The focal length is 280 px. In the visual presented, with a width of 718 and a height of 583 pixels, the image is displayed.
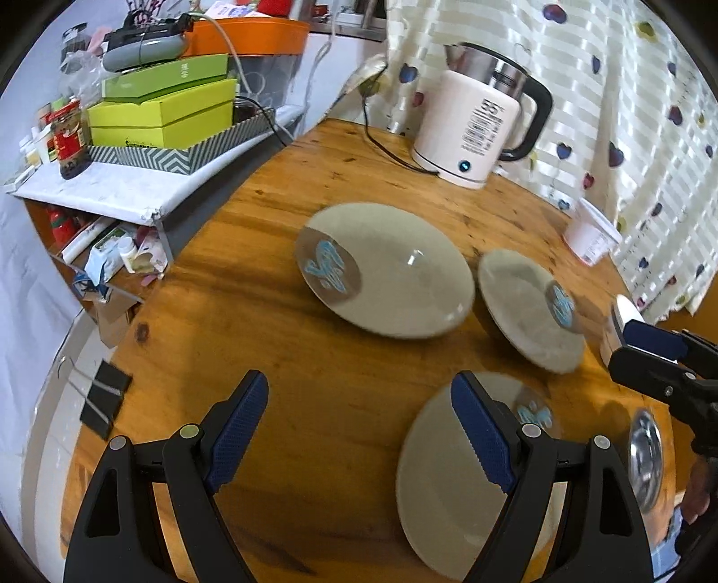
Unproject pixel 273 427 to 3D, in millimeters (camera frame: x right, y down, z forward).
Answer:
(-48, 72, 142)

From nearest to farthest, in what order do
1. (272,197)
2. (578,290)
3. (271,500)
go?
(271,500) < (272,197) < (578,290)

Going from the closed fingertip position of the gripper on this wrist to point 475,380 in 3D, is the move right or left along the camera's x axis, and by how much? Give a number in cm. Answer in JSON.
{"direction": "right", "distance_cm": 4.8}

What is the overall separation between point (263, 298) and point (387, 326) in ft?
0.297

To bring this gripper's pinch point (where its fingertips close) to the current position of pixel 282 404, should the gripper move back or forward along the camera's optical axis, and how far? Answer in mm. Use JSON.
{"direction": "forward", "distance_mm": 21}

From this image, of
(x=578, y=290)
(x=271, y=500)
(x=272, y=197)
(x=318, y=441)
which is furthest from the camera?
(x=578, y=290)

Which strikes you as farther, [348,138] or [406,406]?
[348,138]

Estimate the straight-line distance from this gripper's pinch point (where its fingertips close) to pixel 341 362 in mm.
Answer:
47

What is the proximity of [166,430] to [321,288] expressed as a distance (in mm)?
139

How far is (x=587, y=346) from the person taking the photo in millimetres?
244

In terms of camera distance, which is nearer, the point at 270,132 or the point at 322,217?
the point at 322,217

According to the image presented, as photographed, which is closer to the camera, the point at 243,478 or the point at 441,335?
the point at 243,478

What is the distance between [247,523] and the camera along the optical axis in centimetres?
10.3

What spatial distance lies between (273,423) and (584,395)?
0.290 metres

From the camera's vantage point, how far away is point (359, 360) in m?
0.180

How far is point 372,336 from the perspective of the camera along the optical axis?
0.635ft

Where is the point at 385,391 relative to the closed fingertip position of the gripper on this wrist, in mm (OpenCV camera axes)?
(19, 23, 40)

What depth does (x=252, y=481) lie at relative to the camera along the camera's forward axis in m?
0.119

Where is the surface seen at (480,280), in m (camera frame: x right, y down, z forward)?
(0.110, -0.018, 0.228)

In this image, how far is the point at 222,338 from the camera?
0.166 m

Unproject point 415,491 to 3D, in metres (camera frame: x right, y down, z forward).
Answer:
(0.032, 0.105, 0.123)

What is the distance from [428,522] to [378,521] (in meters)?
0.029

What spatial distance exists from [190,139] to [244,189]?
14.0 cm

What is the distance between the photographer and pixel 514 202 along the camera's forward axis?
0.432 meters

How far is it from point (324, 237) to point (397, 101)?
1.478 ft

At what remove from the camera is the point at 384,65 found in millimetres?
360

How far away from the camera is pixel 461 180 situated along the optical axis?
39.1 cm
